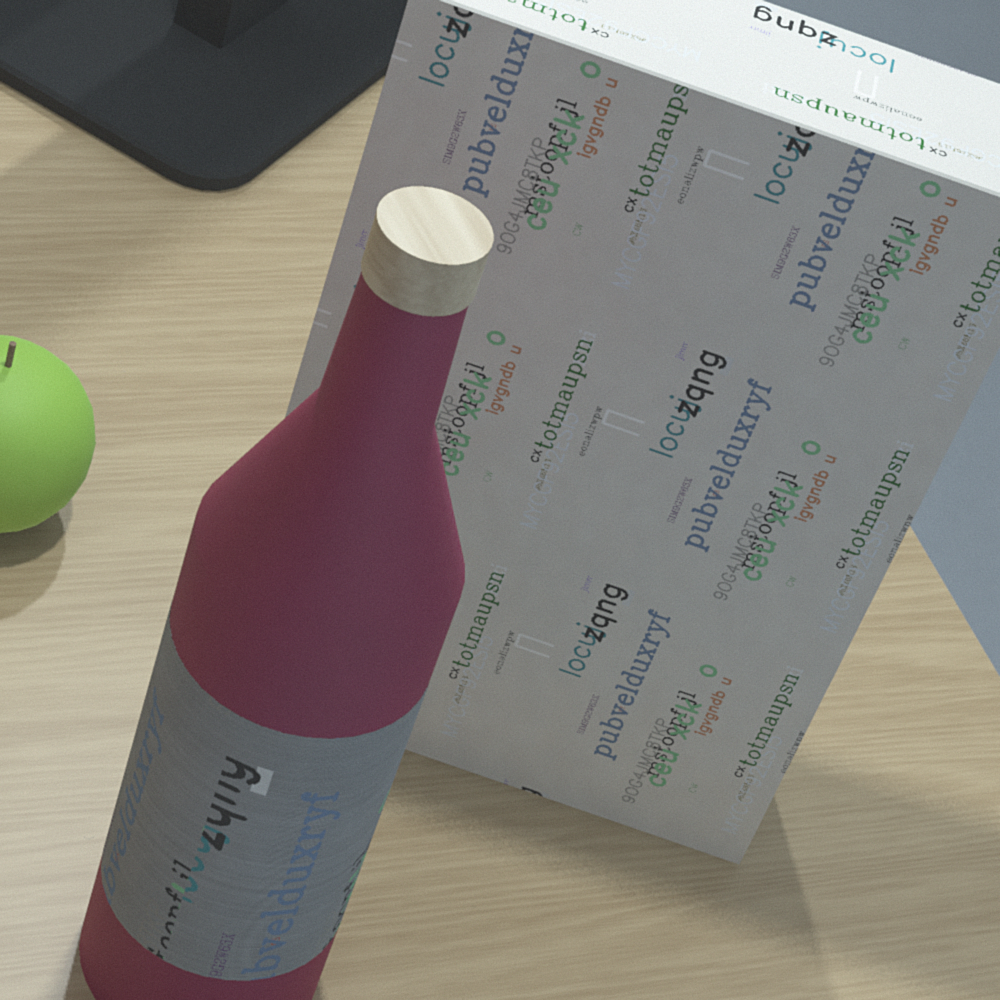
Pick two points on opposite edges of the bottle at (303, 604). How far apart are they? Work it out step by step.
Physical span ≈ 7.4 cm
Endpoints: (181, 570), (443, 643)
Apparent span = √((443 − 181)² + (643 − 570)²) = 272 px
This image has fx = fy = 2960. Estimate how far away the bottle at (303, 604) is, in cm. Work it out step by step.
Distance = focal length × physical span ÷ apparent span = 2960 × 7.4 ÷ 272 = 80.5 cm
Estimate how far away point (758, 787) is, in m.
1.00
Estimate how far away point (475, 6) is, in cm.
83.0
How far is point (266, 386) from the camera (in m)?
1.14
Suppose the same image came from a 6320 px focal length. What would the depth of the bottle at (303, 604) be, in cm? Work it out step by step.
Distance = focal length × physical span ÷ apparent span = 6320 × 7.4 ÷ 272 = 171.9 cm
